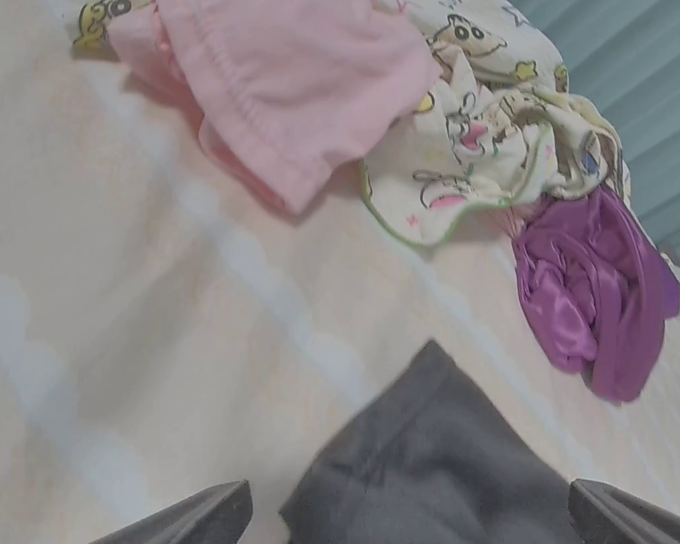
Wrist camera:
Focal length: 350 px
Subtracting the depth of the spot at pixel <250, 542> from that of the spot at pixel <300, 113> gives 6cm.
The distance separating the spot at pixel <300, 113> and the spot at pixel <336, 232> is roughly 5cm.
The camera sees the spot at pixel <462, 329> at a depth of 17cm.
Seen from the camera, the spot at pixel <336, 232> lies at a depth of 16cm.
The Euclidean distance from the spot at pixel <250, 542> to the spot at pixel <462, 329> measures 14cm.
